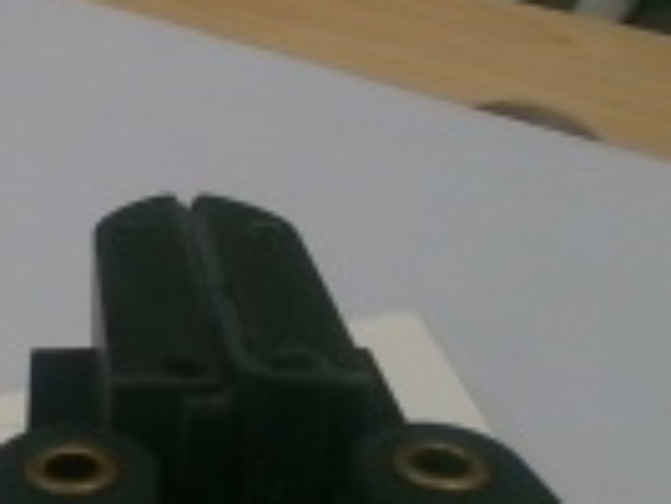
Q1. Need depth of point (52, 244) from the camera. A rough figure will do.
A1. about 10 inches

Q2. Let me know the depth of point (179, 113). A rough figure will do.
A2. about 12 inches

Q3. How far from the camera would you say point (315, 415) is? A rough figure will do.
A3. about 3 inches

